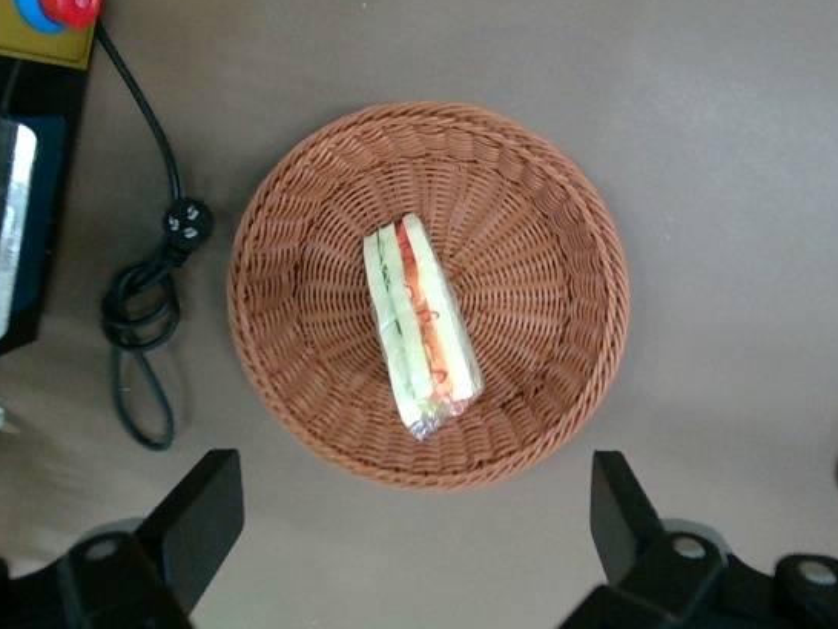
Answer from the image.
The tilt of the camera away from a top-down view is 18°.
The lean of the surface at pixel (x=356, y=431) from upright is 33°.
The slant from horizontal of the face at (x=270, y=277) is 60°.
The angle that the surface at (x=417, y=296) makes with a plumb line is 53°.
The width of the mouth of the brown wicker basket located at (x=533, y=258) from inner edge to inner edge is 0.273m.
